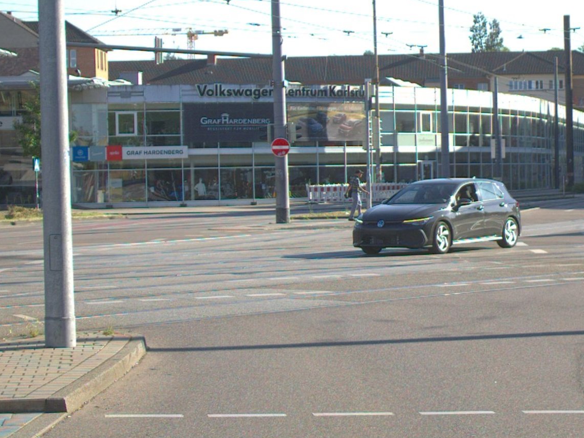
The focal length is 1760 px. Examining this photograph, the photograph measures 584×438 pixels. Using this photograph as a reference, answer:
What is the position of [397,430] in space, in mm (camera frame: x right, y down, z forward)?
(660, 1316, 11046)

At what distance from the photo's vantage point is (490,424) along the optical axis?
1133cm

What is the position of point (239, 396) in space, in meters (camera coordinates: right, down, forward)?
(-0.38, 1.27, 12.70)

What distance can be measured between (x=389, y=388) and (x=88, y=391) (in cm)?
250

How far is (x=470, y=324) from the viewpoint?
18.6 m

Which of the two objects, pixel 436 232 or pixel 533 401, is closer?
pixel 533 401

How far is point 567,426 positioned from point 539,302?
33.0 ft

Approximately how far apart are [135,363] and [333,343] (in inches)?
126

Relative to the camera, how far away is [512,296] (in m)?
21.8

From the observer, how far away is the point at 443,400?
1250 centimetres

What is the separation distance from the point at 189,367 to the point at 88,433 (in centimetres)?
370

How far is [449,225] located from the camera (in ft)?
111

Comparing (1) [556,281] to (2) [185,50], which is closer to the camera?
(1) [556,281]

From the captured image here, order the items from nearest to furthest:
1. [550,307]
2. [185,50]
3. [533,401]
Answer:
[533,401] < [550,307] < [185,50]

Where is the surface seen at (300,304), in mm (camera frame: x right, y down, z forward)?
(102, 1016, 21052)

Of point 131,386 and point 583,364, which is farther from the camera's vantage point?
point 583,364

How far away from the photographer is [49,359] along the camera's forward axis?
1411 cm

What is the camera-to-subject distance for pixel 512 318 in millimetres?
19348

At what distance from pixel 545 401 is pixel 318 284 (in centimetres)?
1280

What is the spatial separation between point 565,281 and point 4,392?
13.8 m

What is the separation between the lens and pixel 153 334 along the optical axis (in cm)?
1606

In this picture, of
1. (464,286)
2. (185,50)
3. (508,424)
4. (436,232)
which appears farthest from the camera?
(185,50)

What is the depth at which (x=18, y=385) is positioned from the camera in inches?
482
